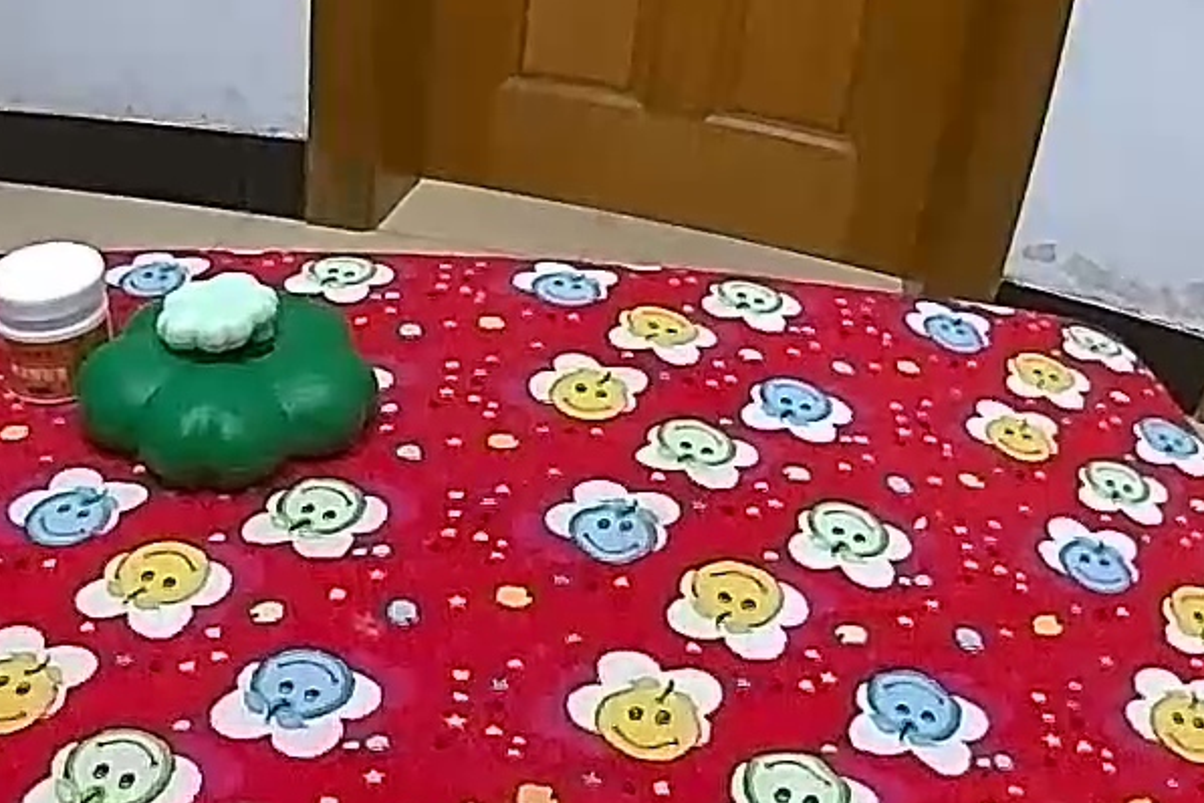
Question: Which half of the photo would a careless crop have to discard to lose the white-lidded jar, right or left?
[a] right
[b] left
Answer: b

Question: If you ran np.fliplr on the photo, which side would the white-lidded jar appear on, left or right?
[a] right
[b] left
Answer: a

